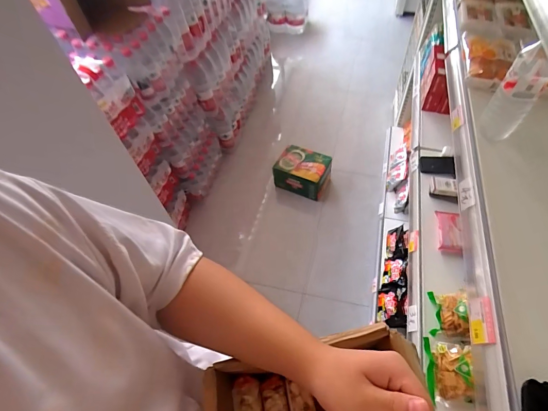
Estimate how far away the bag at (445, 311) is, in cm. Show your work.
Edges: (460, 290), (460, 337)
True span ~ 12.1 cm
Span in the image = 337 - 290 = 47 px
Focal length ~ 320 px
Distance = focal length * true span / span in the image = 320 * 12.1 / 47 = 82.4 cm
